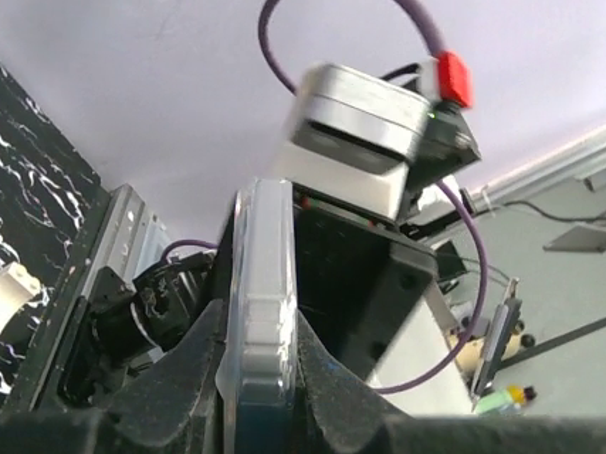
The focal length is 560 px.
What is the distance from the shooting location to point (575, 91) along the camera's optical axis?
2.586 feet

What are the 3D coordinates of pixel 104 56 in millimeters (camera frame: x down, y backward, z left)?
(-213, -684, 248)

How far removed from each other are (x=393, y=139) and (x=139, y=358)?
512 millimetres

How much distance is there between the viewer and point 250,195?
0.122m

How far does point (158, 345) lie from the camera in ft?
1.770

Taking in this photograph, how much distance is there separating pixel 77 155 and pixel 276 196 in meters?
0.672

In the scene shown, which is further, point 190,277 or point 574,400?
point 574,400

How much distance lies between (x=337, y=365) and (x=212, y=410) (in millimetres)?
29

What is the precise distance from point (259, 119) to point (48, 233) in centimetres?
31.8

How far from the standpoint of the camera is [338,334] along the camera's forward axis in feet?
0.801

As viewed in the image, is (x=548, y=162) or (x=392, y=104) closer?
(x=392, y=104)

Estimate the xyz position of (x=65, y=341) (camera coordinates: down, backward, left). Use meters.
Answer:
(0.112, -0.523, 0.232)

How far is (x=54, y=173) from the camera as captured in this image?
0.649 metres

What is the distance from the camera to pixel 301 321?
0.125 meters

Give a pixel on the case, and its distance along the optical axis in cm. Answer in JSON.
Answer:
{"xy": [261, 260], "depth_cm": 10.1}

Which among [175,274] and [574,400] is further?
[574,400]

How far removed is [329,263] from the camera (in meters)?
0.240

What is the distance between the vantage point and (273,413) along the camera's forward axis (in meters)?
0.083
